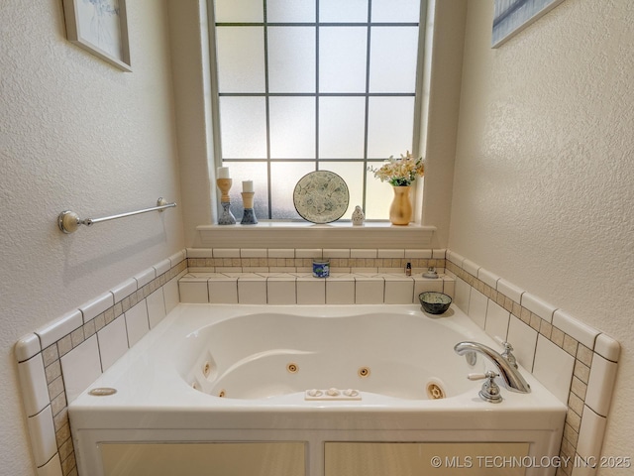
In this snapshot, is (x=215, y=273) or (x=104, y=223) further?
(x=215, y=273)

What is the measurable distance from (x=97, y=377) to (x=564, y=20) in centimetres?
174

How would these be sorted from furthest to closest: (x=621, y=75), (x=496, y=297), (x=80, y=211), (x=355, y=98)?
(x=355, y=98)
(x=496, y=297)
(x=80, y=211)
(x=621, y=75)

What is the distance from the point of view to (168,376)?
1.03 meters

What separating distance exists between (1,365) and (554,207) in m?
1.45

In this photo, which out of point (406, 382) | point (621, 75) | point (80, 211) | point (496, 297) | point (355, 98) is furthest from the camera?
point (355, 98)

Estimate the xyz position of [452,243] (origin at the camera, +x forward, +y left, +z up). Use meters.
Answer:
(1.61, -0.70, -0.03)

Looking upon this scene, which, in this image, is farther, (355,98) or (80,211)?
(355,98)

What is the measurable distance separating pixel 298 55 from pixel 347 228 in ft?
3.28

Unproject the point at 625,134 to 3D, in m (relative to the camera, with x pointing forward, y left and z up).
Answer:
(0.69, -0.69, 0.23)

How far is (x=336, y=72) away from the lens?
1728mm

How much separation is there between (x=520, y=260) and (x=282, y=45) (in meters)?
1.58

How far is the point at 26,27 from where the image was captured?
739mm

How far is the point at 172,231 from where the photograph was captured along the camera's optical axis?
1529 millimetres

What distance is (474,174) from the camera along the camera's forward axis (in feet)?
4.50

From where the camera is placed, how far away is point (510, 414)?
86 centimetres

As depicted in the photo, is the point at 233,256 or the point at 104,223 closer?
the point at 104,223

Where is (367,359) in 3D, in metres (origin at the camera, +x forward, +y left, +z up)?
(1.56, -0.25, -0.61)

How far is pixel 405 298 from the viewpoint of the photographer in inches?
63.7

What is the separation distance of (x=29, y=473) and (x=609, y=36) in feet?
5.75

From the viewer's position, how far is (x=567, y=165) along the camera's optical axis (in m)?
0.85

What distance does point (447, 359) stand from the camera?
1364mm

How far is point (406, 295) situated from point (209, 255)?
1.07 m
